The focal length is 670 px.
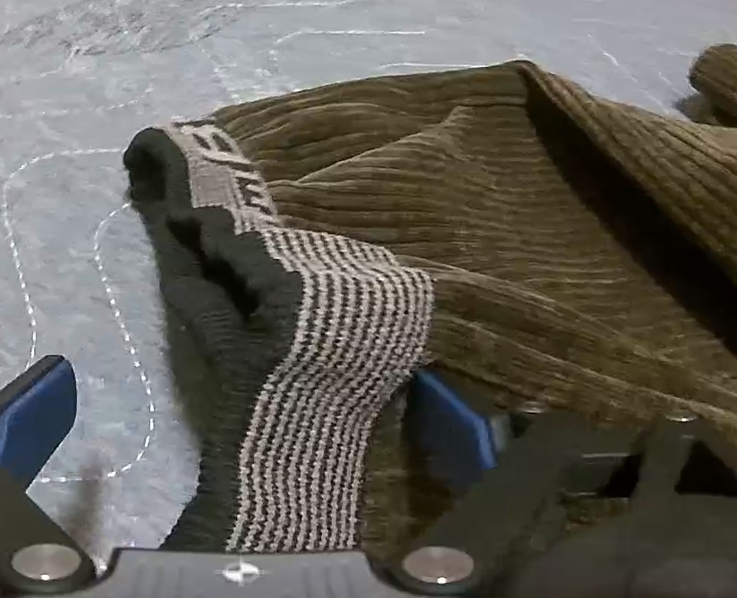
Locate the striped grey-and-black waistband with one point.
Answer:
(326, 379)

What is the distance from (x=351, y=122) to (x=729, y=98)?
0.24 m

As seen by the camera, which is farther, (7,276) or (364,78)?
(364,78)

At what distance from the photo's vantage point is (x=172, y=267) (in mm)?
245

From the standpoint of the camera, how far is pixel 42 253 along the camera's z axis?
9.82 inches

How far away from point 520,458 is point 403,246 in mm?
175

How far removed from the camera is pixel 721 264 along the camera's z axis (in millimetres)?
261

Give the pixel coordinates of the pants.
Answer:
(666, 234)

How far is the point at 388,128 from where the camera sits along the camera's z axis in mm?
300

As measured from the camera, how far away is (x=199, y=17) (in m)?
0.36

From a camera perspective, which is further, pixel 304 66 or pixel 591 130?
pixel 304 66

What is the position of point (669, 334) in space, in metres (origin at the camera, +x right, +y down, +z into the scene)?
(0.130, 0.019, 0.266)

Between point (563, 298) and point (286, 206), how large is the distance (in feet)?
0.38

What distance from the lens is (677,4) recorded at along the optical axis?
485 mm

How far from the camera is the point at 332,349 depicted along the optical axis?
0.484 ft

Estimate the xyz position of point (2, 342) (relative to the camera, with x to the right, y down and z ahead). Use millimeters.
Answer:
(-136, 20, 224)

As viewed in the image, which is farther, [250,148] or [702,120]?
[702,120]

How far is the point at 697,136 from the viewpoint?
273 millimetres

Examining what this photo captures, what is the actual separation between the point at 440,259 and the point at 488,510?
18.6 cm
